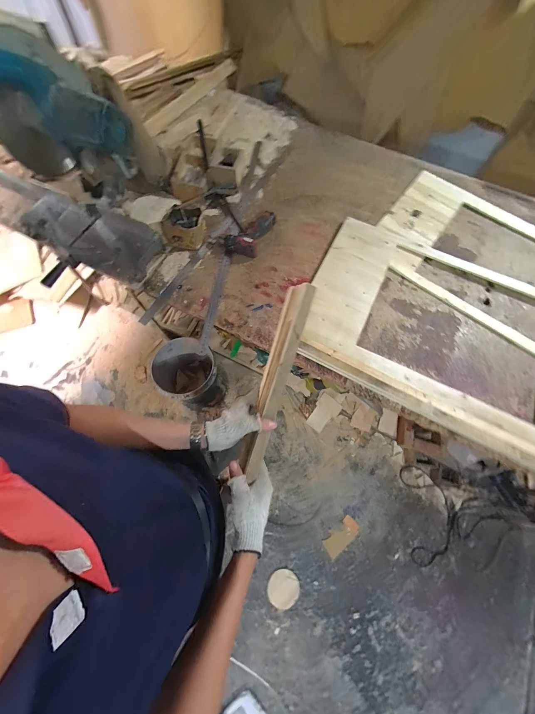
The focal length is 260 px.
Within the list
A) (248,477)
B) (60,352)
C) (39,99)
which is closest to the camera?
(248,477)

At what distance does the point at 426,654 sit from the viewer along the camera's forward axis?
109.9cm

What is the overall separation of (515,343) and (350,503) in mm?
992

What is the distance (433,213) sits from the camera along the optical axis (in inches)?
37.80

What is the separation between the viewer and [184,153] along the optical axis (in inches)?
38.24

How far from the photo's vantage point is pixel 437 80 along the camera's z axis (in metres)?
1.13

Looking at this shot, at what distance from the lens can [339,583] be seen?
1173 millimetres

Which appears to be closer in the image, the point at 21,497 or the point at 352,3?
the point at 21,497

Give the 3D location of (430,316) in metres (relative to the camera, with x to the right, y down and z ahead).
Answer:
(0.528, -0.131, 0.829)

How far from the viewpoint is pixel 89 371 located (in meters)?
1.48

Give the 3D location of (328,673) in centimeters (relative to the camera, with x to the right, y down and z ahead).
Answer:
(24.7, 129.1, 104.8)

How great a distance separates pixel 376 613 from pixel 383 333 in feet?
4.12

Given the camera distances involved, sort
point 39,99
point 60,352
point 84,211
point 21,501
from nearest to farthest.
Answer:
1. point 21,501
2. point 39,99
3. point 84,211
4. point 60,352

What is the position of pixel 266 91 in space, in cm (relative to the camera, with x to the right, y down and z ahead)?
(-0.8, -139.5, 134.8)

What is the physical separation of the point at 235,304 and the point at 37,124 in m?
0.62

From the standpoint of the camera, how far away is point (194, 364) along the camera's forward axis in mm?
1470

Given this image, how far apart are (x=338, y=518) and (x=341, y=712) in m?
0.66

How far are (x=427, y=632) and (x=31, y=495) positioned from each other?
66.07 inches

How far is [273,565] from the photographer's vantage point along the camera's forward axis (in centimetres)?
120.0

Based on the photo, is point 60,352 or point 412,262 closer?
point 412,262

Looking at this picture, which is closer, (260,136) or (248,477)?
(248,477)

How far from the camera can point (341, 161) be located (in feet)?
3.35

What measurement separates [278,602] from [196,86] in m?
2.31
